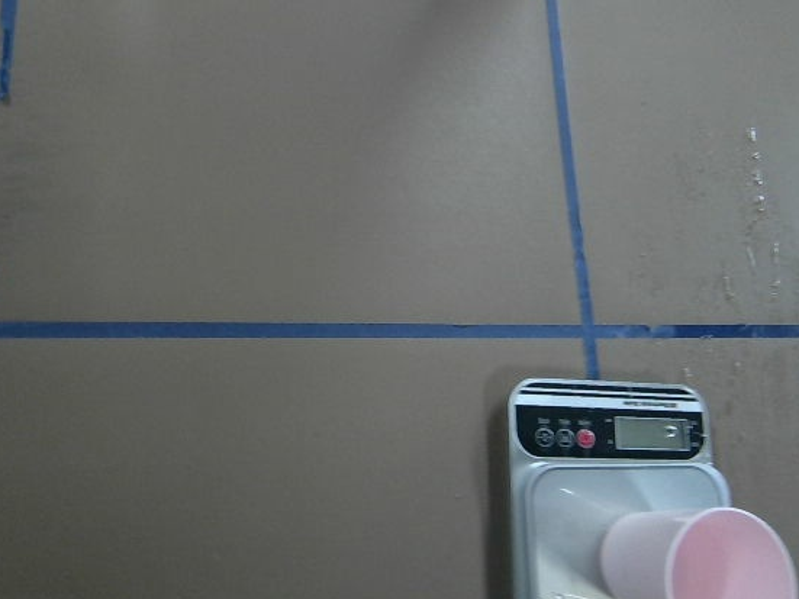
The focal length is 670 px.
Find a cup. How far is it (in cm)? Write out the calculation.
Pixel: (712, 567)
Endpoints: (601, 567), (792, 567)
Span in pixels = 792 - 601 = 191 px
Actual span: about 10.3 cm
Distance = focal length * actual span / span in pixels = 670 * 10.3 / 191 = 36.1 cm
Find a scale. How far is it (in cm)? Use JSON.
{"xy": [603, 451], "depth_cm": 45.3}
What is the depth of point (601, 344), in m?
0.49
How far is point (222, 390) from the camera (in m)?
0.42
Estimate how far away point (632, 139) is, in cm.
53.6
